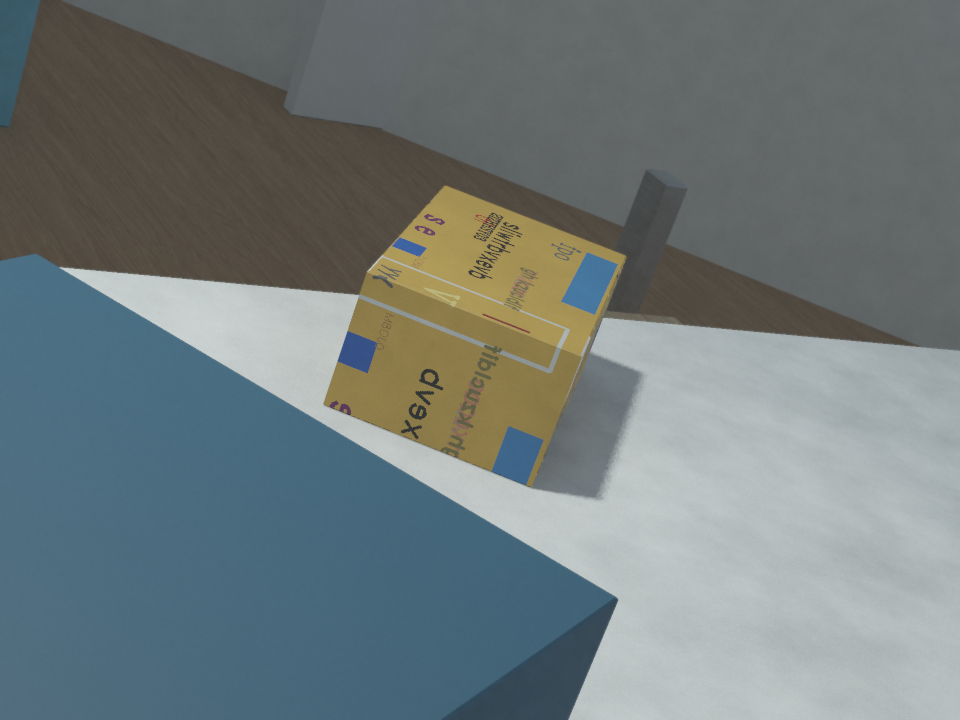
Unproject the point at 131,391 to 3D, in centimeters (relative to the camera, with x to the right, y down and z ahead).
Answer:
(-9.8, 0.9, 52.2)

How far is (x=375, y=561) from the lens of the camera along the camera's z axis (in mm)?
481

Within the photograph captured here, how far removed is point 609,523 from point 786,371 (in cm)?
27.6

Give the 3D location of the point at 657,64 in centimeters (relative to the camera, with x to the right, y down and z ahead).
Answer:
(35.6, -59.2, 373.5)

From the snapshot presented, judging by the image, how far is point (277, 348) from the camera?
0.829m

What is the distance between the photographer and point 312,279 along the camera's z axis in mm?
3030

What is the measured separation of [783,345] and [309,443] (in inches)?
22.74

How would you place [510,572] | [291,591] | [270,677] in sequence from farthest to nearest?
[510,572] > [291,591] > [270,677]

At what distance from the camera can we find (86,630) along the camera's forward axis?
1.350ft

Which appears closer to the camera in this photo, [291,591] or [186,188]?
[291,591]

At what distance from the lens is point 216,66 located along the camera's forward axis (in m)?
3.934

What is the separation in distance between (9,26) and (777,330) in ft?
4.982

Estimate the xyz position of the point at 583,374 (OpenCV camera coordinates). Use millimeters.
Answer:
(51, 7, 921)

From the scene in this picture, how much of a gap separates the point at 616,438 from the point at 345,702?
1.494ft

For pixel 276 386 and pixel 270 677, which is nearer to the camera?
pixel 270 677

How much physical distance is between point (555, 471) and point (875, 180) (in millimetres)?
3018

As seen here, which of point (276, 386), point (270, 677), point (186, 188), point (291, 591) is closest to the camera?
point (270, 677)

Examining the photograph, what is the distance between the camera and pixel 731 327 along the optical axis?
3.503m

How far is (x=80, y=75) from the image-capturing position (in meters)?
3.582

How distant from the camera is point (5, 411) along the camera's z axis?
1.602ft

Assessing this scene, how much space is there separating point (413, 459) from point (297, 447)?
0.251 meters

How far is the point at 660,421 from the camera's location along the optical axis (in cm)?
89.9
